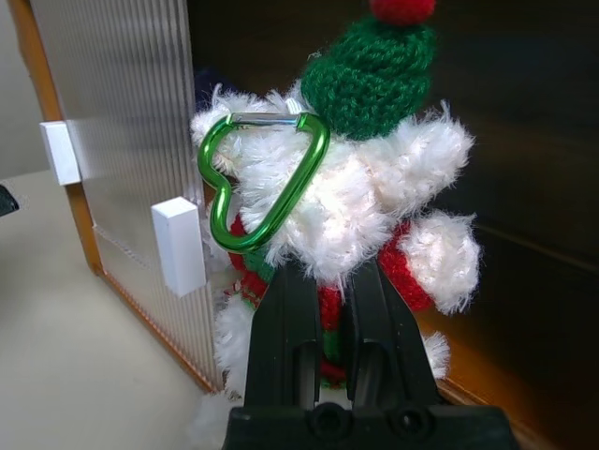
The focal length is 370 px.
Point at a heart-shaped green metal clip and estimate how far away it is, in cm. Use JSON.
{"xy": [306, 122], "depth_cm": 9.2}
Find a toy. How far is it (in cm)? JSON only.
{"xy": [389, 158], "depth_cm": 9.2}
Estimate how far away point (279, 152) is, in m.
0.094
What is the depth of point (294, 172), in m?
0.090
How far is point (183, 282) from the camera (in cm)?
22.2
